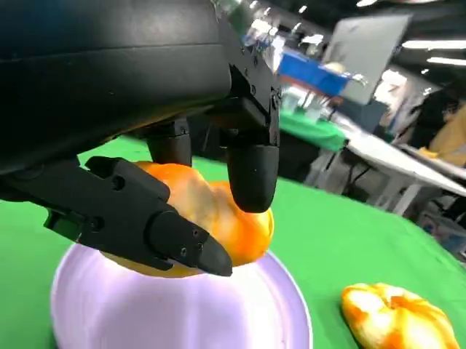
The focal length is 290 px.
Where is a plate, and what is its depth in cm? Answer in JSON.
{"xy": [107, 305], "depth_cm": 20.5}
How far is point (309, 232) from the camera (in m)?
0.430
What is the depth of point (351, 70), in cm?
132.0
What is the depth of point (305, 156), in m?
0.958
